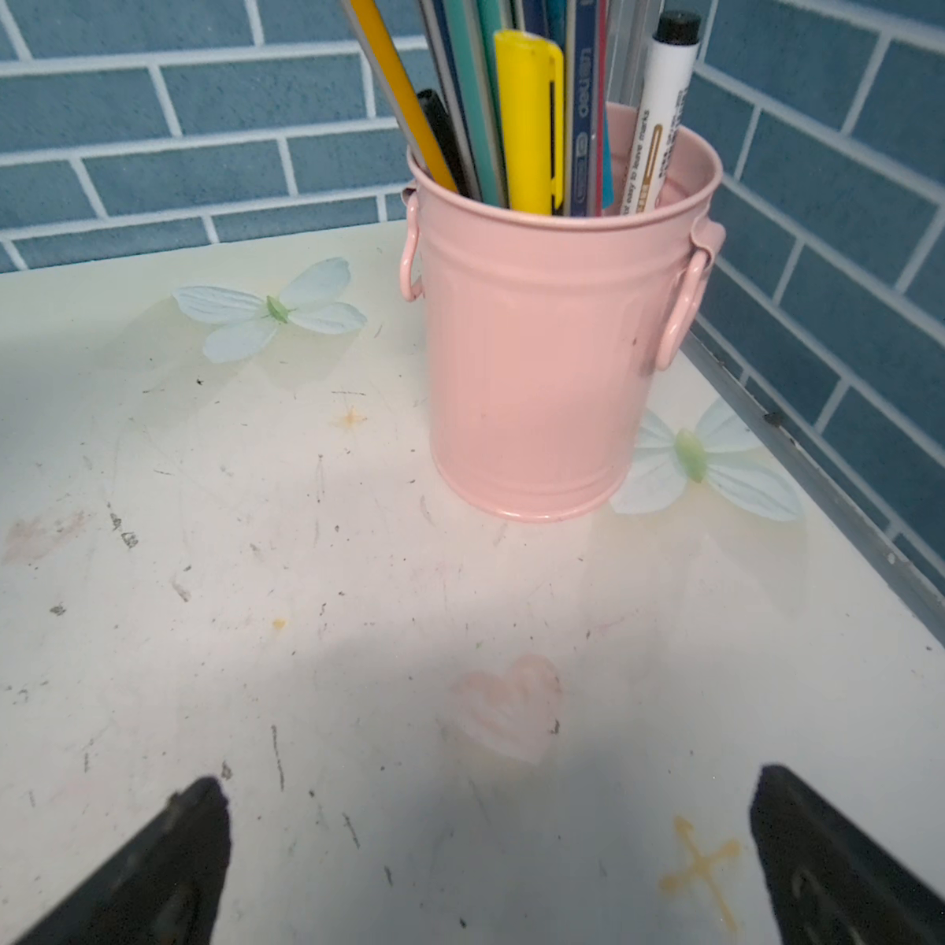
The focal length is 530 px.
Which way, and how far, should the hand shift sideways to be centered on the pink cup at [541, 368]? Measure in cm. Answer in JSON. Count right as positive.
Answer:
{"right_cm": 1.9}
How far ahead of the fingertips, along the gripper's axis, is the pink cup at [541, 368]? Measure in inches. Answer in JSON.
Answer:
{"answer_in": 4.2}
